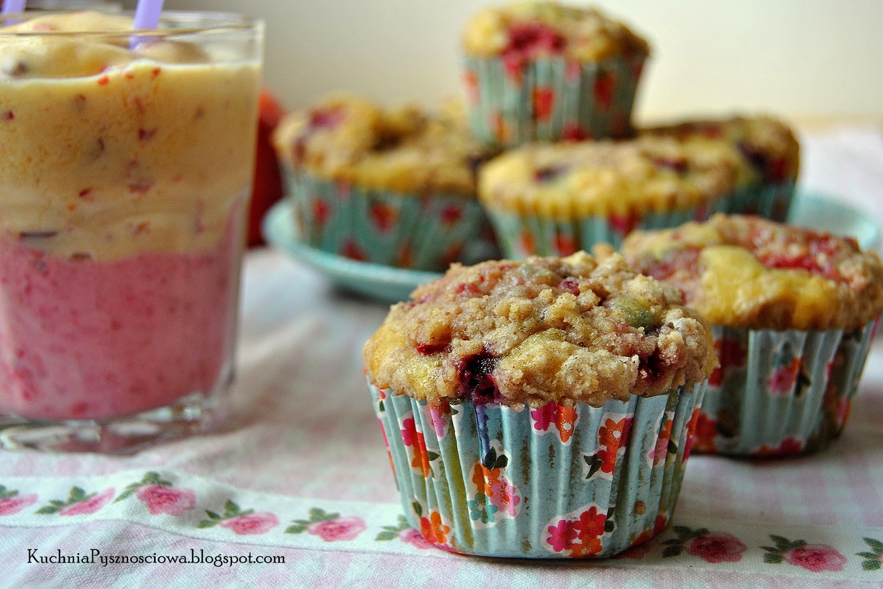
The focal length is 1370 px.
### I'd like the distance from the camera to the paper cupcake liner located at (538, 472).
28.0 cm.

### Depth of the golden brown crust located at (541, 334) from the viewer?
28.1 cm.

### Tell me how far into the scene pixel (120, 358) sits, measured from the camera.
34.2 cm.

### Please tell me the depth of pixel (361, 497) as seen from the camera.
32.7 cm.

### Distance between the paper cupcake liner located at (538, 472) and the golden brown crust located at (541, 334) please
2.8 cm.

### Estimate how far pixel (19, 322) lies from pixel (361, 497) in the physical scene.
9.4 cm.

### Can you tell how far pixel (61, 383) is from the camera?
33.9 cm.

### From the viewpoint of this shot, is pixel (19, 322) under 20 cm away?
No.

